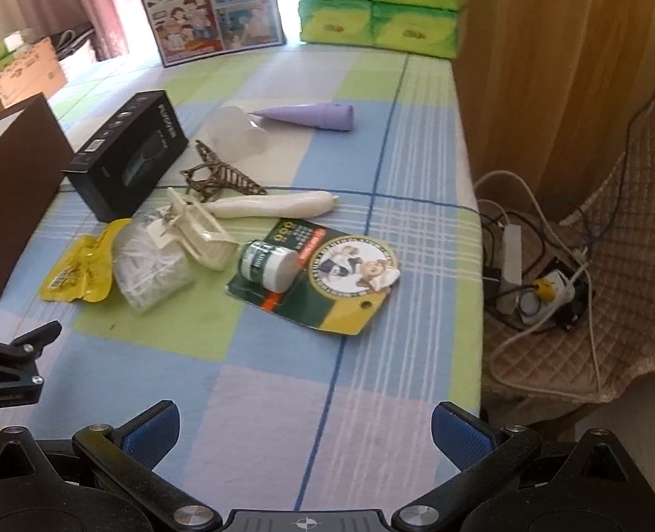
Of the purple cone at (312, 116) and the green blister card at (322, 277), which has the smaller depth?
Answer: the green blister card
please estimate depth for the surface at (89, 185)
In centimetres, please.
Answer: 30.1 centimetres
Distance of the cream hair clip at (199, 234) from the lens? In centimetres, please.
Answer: 27.4 centimetres
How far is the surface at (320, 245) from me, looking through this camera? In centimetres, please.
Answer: 30.4 centimetres
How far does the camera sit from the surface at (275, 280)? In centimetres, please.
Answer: 25.8 centimetres
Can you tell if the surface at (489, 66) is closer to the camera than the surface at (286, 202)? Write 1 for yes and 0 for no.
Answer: 0
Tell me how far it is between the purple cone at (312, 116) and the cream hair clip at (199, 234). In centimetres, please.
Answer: 19.5 centimetres
